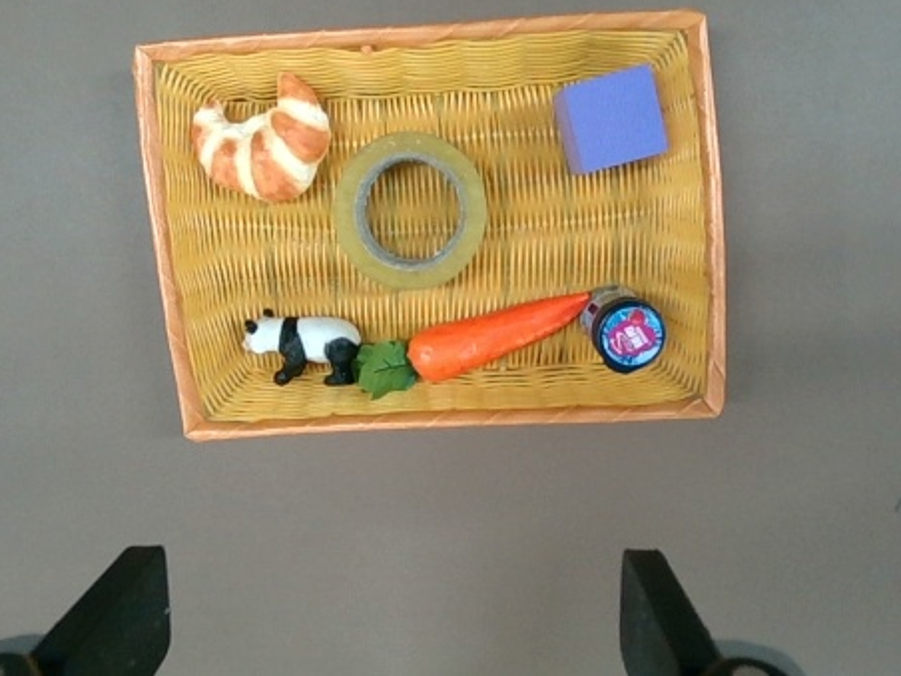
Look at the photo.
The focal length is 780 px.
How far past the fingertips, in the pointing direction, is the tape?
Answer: Roughly 406 mm.
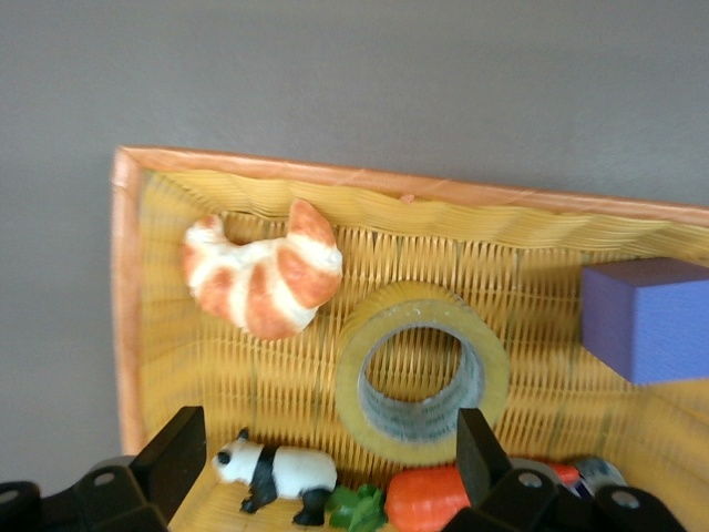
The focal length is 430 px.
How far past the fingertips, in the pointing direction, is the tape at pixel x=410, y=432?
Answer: Roughly 123 mm.
